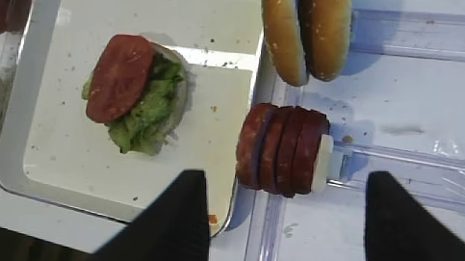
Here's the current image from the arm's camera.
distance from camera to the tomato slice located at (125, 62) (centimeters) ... 40.8
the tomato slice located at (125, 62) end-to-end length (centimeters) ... 7.9
